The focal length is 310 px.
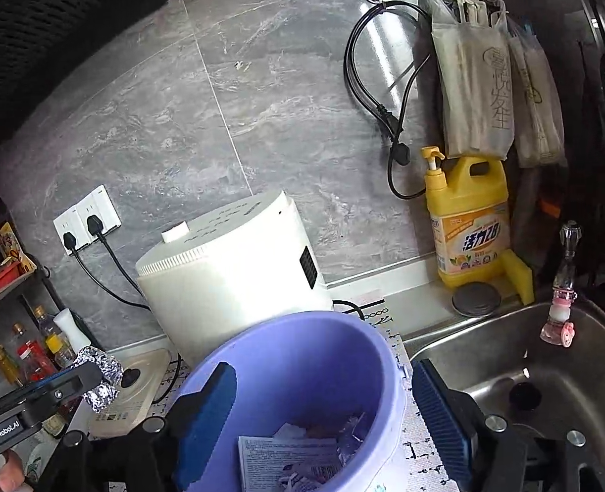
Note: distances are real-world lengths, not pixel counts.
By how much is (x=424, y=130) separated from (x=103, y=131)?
0.560 metres

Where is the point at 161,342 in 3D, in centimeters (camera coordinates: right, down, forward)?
(-31.1, 20.0, 59.0)

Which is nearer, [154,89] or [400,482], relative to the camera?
[400,482]

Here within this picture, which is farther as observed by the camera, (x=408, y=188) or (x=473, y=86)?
(x=408, y=188)

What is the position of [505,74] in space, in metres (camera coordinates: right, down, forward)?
(0.290, -0.269, 0.324)

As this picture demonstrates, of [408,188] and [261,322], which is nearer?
[261,322]

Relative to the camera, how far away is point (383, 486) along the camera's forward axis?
155 mm

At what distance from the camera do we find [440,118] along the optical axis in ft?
1.417

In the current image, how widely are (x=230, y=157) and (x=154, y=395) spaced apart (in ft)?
1.458

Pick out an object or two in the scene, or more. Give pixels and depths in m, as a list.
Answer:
- steel sink (545, 389): 0.348 m

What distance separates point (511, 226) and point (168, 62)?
64.4 centimetres

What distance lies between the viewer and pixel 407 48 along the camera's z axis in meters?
0.397

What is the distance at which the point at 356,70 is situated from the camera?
1.367ft

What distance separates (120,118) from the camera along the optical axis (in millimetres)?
438

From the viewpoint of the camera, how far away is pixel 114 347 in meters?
0.611

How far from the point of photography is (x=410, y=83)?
39.8 cm

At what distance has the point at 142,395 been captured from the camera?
1.489 feet

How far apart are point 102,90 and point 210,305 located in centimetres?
46.3
